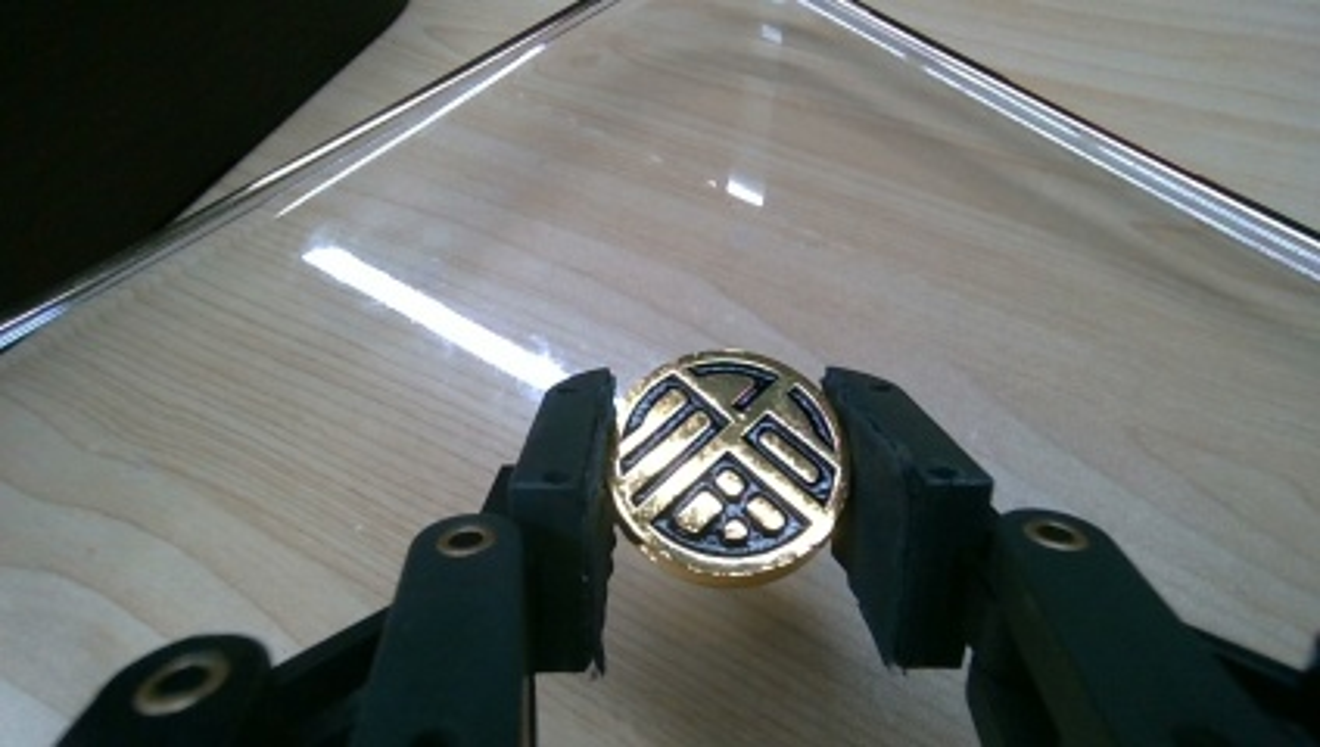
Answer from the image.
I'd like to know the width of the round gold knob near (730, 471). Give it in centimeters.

2.9 cm

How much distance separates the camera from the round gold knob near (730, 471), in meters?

0.085 m

